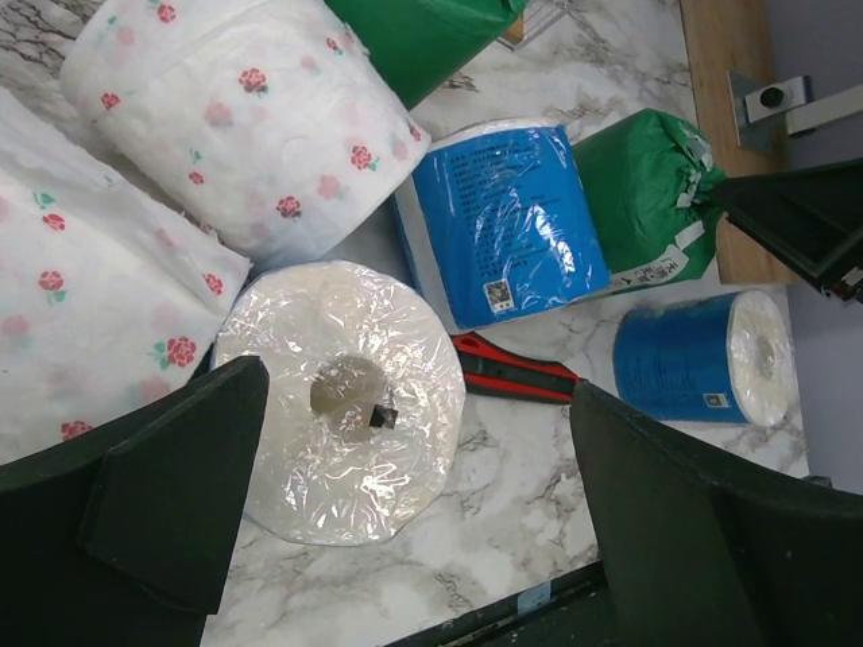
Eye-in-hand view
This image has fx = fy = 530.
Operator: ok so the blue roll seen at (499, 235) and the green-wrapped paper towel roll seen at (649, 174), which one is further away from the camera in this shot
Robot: green-wrapped paper towel roll
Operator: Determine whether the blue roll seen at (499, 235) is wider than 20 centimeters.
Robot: No.
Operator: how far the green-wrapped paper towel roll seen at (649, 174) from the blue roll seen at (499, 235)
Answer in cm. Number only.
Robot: 11.3
